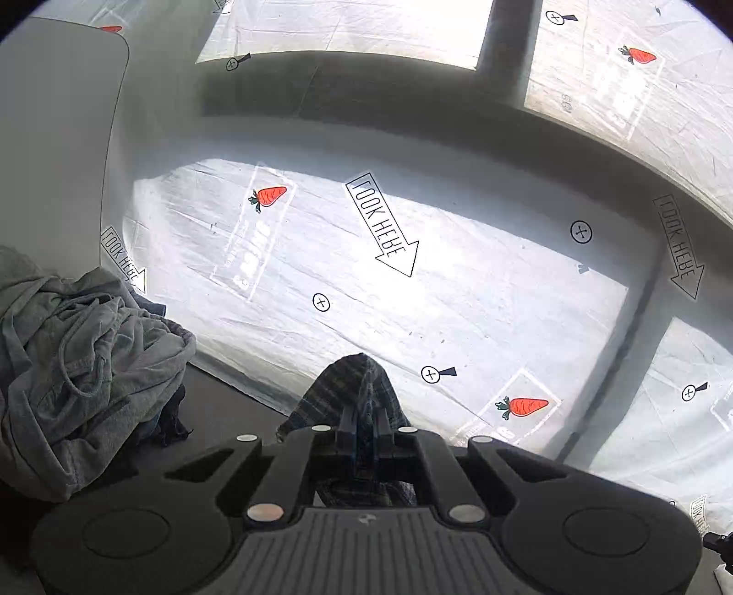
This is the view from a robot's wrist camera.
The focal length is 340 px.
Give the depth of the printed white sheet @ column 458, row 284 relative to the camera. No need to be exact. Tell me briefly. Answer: I'd say 42 centimeters.
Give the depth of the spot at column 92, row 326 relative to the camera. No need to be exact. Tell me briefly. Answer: I'd say 25 centimeters.
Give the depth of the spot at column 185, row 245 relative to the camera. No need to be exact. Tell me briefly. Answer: I'd say 52 centimeters.
